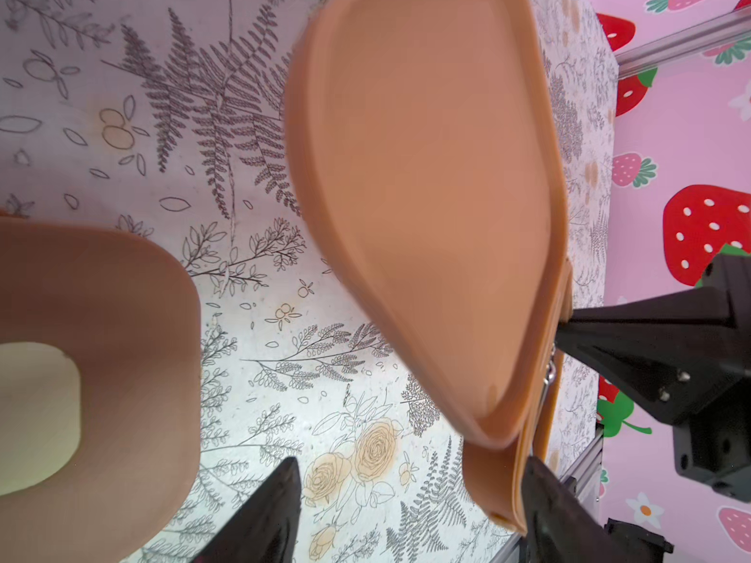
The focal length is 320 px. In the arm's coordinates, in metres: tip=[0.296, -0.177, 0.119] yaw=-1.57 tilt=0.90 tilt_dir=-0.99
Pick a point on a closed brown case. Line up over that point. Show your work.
Closed brown case: at (131, 336)
Where the gripper would land: (271, 386)
Error right in the image ≈ -0.056 m
Error up in the image ≈ 0.035 m
Image right, in the arm's axes = (cos(yaw), sin(yaw)) = (cos(-1.57), sin(-1.57)) = (0.001, -1.000)
Image up, in the arm's axes = (-sin(yaw), cos(yaw)) = (1.000, 0.001)
Move = error right × image right + error up × image up = -0.056 × (0.001, -1.000) + 0.035 × (1.000, 0.001) = (0.035, 0.056) m
Goal = tip + move = (0.296, -0.177) + (0.035, 0.056) = (0.331, -0.121) m
Length of the move = √(0.035² + 0.056²) = 0.066 m
Lined up already (within 0.02 m)? 0.066 ≥ 0.02, so no
